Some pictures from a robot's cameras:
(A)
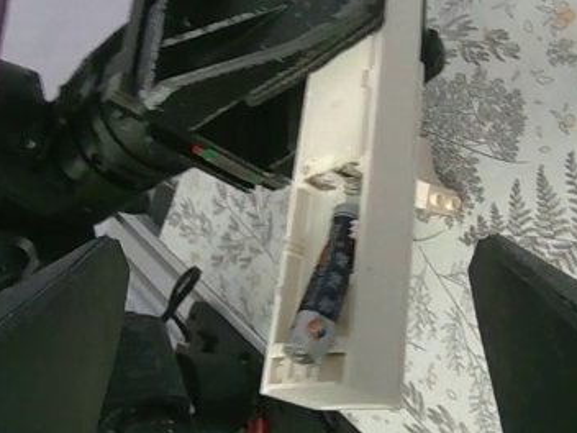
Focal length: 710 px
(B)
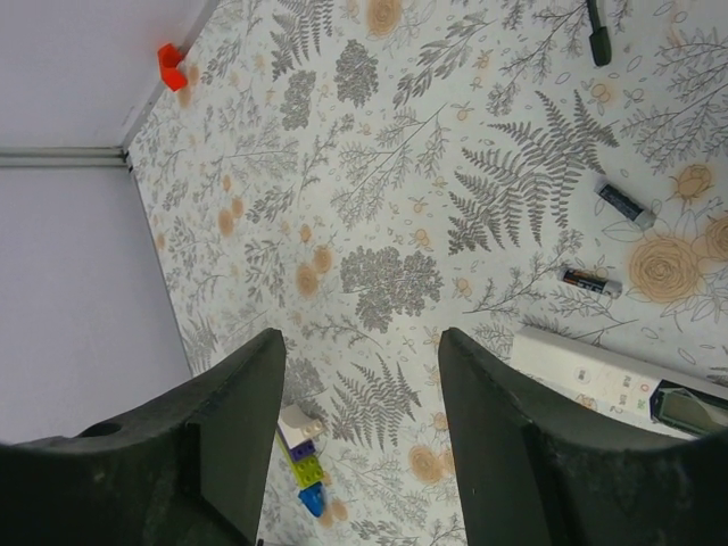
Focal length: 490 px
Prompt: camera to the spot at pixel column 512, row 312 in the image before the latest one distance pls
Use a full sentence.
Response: The camera's distance to the spot at pixel column 512, row 312 in the image before the latest one comes out to 12.3 centimetres.

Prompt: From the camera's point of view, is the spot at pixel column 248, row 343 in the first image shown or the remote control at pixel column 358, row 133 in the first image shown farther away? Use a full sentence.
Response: Checking the remote control at pixel column 358, row 133 in the first image shown against the spot at pixel column 248, row 343 in the first image shown, the farther from the camera turns out to be the spot at pixel column 248, row 343 in the first image shown.

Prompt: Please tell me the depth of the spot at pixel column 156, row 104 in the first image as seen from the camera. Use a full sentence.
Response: The spot at pixel column 156, row 104 in the first image sits 22.8 centimetres from the camera.

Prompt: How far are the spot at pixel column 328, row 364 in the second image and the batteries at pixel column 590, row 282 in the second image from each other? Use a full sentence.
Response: Between the spot at pixel column 328, row 364 in the second image and the batteries at pixel column 590, row 282 in the second image, the distance is 32.0 centimetres.

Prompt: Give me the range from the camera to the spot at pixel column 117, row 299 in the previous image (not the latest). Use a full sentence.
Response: The camera sees the spot at pixel column 117, row 299 in the previous image (not the latest) at a depth of 14.5 centimetres.

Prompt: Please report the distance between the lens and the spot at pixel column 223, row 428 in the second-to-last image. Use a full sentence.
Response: The spot at pixel column 223, row 428 in the second-to-last image sits 54.8 centimetres from the camera.

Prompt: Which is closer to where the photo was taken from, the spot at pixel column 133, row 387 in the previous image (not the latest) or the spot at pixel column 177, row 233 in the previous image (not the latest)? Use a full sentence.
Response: For the spot at pixel column 133, row 387 in the previous image (not the latest) versus the spot at pixel column 177, row 233 in the previous image (not the latest), closer to the camera is the spot at pixel column 133, row 387 in the previous image (not the latest).

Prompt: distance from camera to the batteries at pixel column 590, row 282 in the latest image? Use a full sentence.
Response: The batteries at pixel column 590, row 282 in the latest image is at a depth of 33.8 centimetres.

